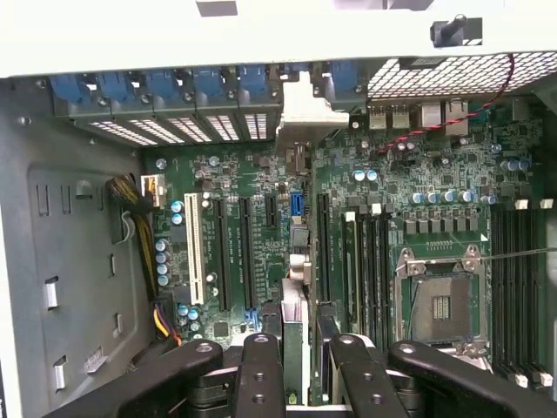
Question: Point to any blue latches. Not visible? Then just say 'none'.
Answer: 165,87

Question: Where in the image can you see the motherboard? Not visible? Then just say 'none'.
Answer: 409,174

